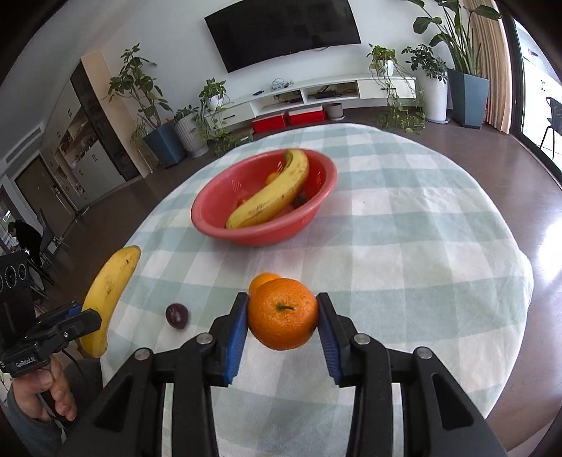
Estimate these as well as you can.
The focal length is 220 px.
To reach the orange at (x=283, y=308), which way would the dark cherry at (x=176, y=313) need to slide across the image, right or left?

right

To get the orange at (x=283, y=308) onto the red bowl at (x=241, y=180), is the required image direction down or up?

up

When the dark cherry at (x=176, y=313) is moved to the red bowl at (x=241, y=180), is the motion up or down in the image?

up

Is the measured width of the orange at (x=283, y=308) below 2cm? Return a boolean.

false

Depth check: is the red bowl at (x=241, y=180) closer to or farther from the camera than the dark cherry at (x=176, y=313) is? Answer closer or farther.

farther

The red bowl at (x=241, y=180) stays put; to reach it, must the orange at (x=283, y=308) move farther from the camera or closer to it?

farther

